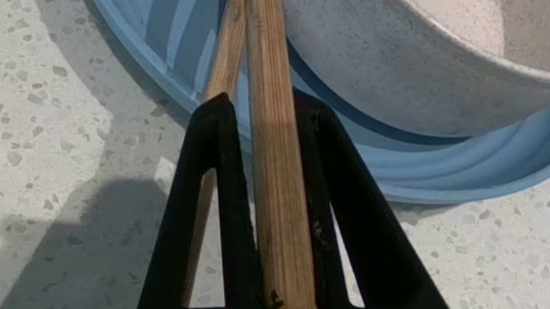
If I'm looking through this camera, how far away is the point at (288,229)? Roughly is fine. Tell me briefly. Answer: Approximately 10cm.
Checking: how far is the point at (50,57) from my camera right now? Roughly is fine. Tell me briefly. Answer: Approximately 18cm.
How far back from the lens is the point at (39,186)? Roughly is fine. Tell me briefly. Answer: Roughly 16cm from the viewpoint.
Tell me how far into the scene the point at (486,223) sits, measured from the camera. Roughly is fine. Tell me briefly. Answer: Roughly 21cm from the viewpoint.
